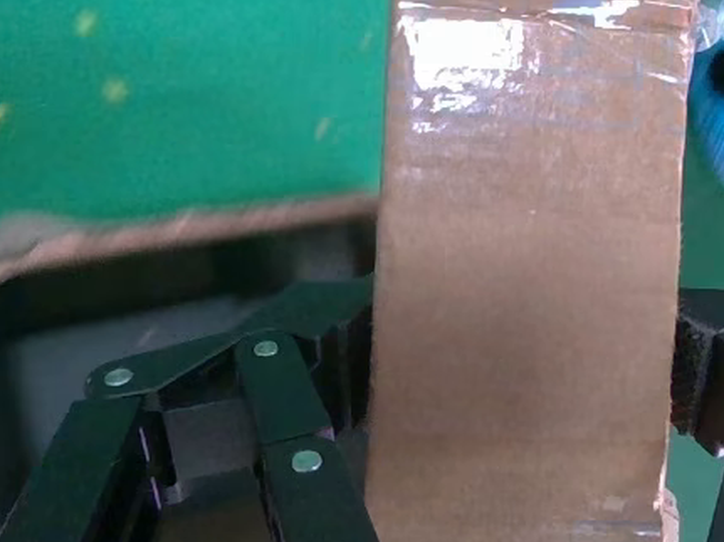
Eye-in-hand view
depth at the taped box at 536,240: 0.118 m
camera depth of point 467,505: 0.124 m
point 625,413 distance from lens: 0.120 m
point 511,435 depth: 0.123 m
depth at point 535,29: 0.114 m
